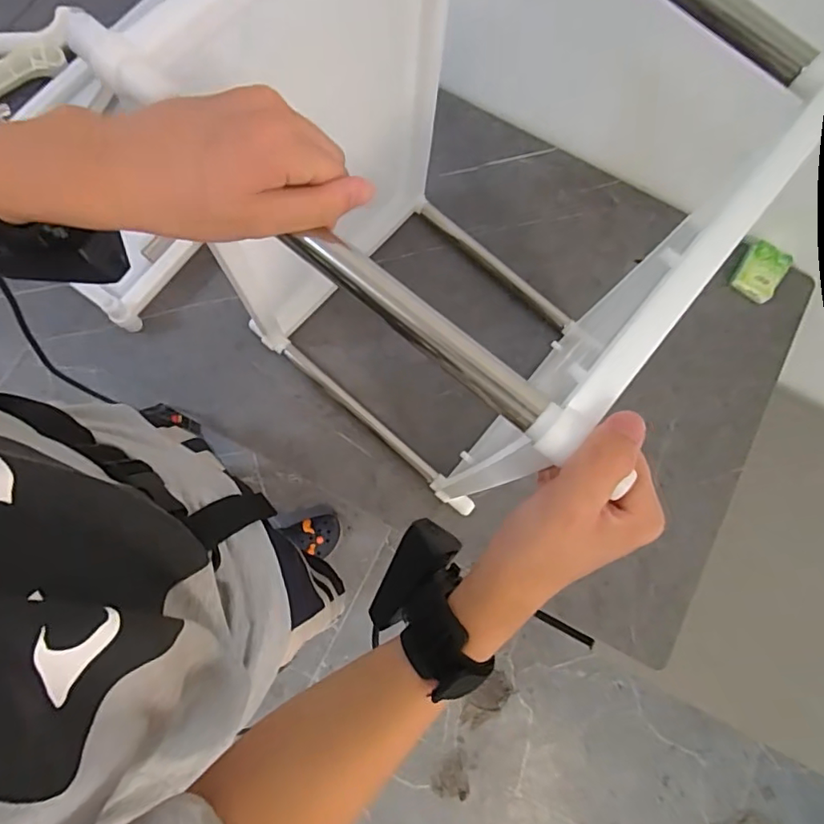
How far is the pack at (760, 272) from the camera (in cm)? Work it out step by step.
Endpoints: (775, 246), (744, 297)
Physical size ≈ 8.4 cm
Size in pixels = sqrt((775 - 744)^2 + (297 - 246)^2) = 60 px
Focal length ≈ 550 px
Distance = focal length * physical size / size in pixels = 550 * 8.4 / 60 = 77.0 cm
